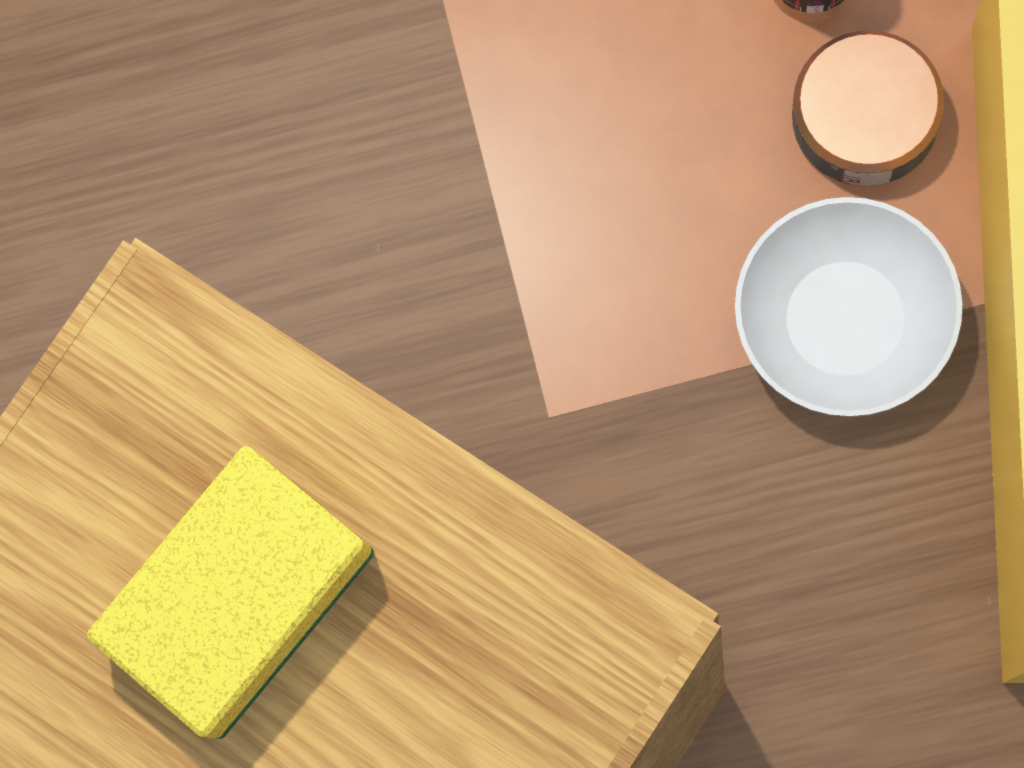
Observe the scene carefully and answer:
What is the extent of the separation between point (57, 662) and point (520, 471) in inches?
17.55

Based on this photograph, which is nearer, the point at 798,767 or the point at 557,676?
the point at 557,676

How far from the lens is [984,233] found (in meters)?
1.21

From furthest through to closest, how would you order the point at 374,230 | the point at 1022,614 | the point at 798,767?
the point at 374,230 → the point at 798,767 → the point at 1022,614

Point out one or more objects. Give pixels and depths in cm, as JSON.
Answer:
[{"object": "can", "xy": [867, 108], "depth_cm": 121.0}]

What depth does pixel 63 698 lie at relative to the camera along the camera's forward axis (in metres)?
0.82

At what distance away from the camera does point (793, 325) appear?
1.22m

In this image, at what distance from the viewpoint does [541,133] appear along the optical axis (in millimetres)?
1264

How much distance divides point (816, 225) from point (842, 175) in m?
0.04

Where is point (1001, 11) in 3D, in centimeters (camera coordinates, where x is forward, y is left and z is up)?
(112.5, -25.8, 19.7)

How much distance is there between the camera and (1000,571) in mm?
1172

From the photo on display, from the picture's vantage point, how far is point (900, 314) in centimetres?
121.6

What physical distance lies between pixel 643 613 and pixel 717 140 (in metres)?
0.51

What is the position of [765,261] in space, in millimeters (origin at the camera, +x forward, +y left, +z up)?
(1210, -144, 69)

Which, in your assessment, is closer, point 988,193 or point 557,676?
point 557,676

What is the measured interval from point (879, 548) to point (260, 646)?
1.665ft

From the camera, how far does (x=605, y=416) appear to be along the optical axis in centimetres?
122.7

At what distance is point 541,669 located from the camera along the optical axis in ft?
2.63
